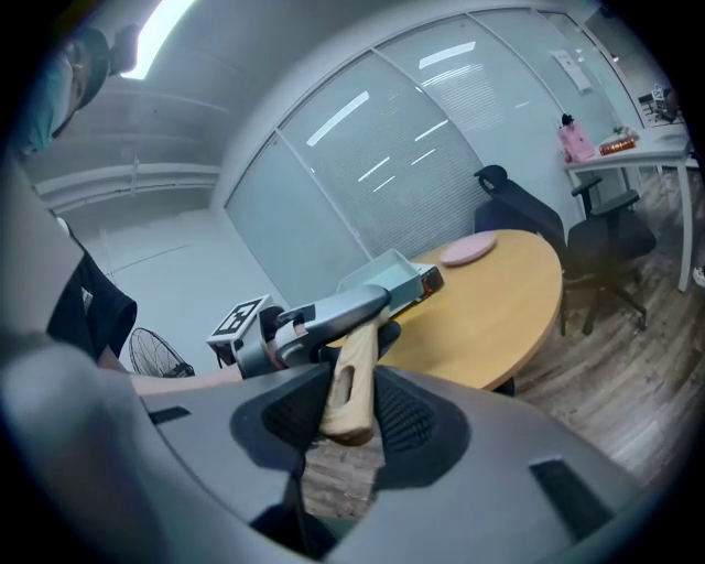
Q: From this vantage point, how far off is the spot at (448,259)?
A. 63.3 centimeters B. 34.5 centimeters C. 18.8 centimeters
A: A.
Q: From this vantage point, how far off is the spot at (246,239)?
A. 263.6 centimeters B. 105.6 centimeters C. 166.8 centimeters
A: C.
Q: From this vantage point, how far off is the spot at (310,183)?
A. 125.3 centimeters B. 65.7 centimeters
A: A.
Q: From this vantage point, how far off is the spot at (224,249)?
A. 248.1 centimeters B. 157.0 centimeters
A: B.
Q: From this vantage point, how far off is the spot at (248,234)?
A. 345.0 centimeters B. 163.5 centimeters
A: B.
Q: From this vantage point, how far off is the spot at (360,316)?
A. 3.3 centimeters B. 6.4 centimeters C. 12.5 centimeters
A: C.
